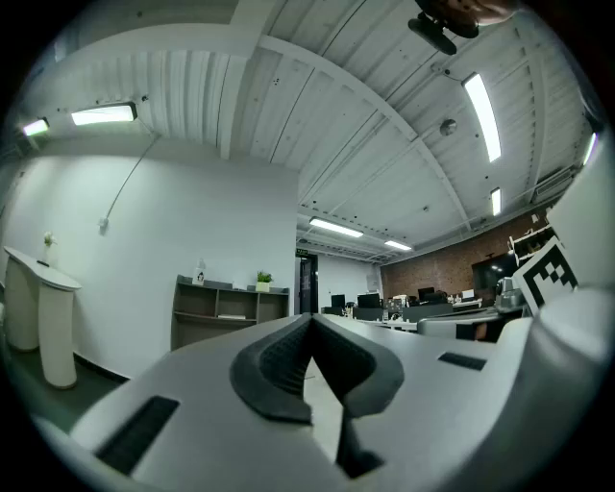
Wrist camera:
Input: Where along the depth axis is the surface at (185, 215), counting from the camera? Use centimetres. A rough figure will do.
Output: around 106 cm
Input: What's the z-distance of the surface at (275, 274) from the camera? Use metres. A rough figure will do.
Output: around 1.30 m
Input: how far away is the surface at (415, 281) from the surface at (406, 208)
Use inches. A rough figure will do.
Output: around 124 in
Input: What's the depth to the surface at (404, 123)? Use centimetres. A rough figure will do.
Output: around 105 cm
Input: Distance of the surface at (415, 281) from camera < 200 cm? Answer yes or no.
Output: no
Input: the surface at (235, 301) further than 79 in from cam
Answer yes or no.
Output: no
